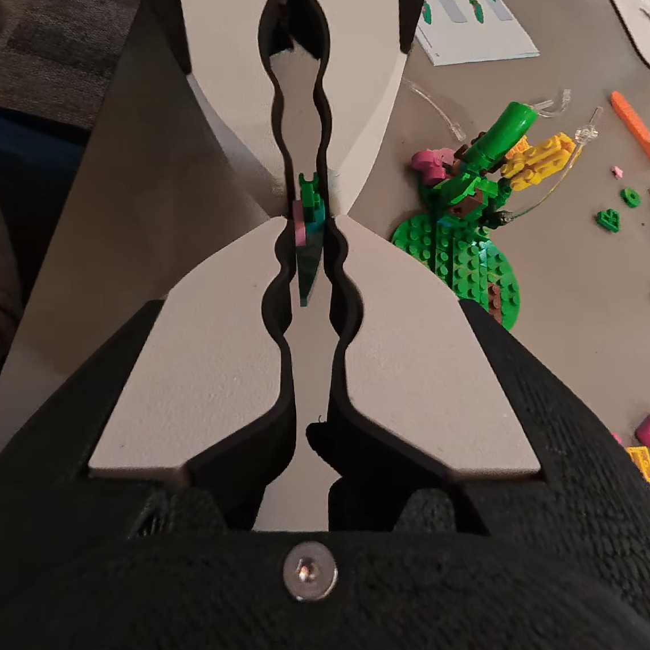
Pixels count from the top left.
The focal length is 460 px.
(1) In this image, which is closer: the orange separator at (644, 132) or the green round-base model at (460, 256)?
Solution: the green round-base model
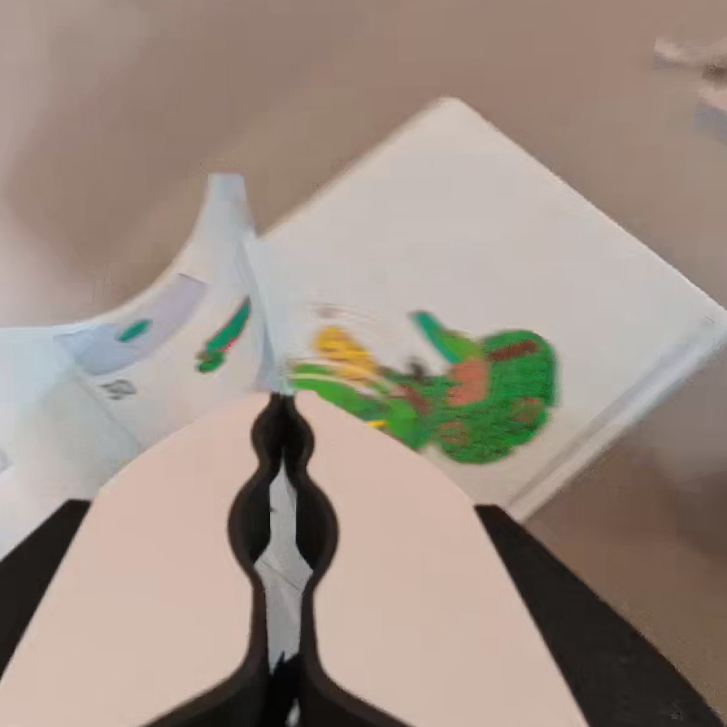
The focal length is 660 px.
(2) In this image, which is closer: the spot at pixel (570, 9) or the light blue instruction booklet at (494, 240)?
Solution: the light blue instruction booklet at (494, 240)
